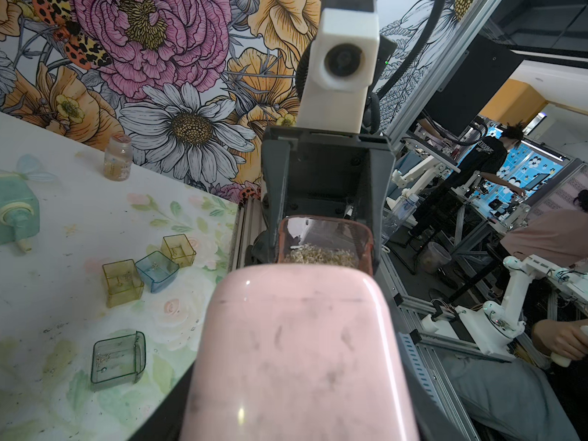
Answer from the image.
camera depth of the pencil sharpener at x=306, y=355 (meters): 0.056
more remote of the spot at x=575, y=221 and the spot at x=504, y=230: spot at x=504, y=230
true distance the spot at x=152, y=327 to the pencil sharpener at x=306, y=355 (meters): 0.435
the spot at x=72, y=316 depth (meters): 0.365
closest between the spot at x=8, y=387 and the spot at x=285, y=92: spot at x=8, y=387
